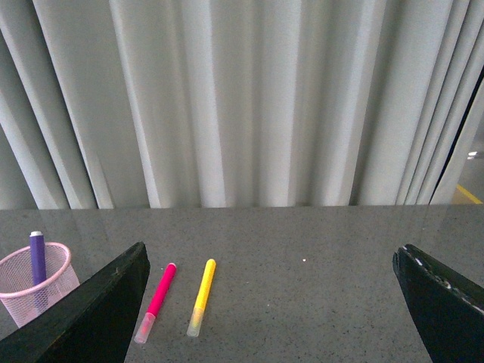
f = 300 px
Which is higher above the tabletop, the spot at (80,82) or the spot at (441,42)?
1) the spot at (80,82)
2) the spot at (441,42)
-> 2
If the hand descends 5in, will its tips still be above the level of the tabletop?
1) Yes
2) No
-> 1
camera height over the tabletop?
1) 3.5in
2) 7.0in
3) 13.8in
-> 3
